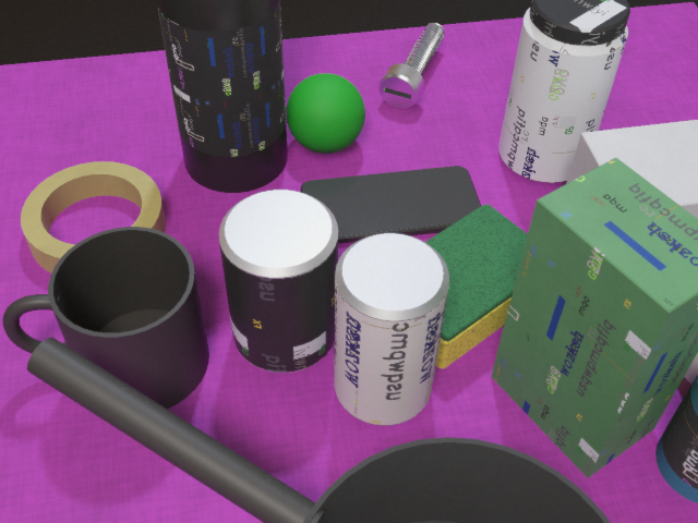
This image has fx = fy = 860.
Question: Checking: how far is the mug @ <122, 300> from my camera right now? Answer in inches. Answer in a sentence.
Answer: The photo places the mug @ <122, 300> at a depth of 23.8in.

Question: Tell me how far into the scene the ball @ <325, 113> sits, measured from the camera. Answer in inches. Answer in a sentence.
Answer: The distance between the lens and the ball @ <325, 113> is 27.1in.

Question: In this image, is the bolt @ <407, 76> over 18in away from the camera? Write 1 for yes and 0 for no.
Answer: 1

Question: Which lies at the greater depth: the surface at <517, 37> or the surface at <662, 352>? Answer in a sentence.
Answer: In this photo, of the surface at <517, 37> and the surface at <662, 352>, the more distant one is the surface at <517, 37>.

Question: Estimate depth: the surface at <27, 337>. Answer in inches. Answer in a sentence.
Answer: The surface at <27, 337> is at a depth of 22.0in.

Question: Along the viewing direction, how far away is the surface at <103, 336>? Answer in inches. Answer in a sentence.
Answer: The distance from the camera to the surface at <103, 336> comes out to 19.7in.

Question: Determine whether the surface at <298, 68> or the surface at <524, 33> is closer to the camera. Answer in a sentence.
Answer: Between the surface at <298, 68> and the surface at <524, 33>, the one closer to the camera is the surface at <524, 33>.

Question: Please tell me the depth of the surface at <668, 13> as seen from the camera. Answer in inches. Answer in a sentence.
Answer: In this image, the depth of the surface at <668, 13> is roughly 35.0in.

